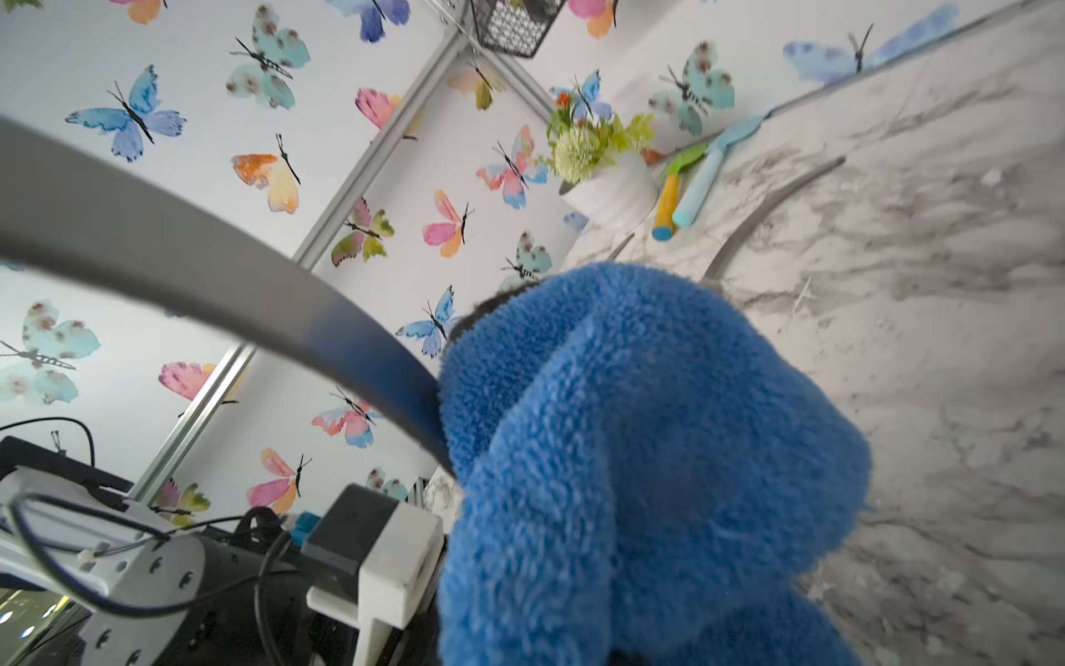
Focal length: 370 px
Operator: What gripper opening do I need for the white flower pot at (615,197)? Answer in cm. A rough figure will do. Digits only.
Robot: 11
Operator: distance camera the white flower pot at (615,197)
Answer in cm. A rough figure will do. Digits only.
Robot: 54
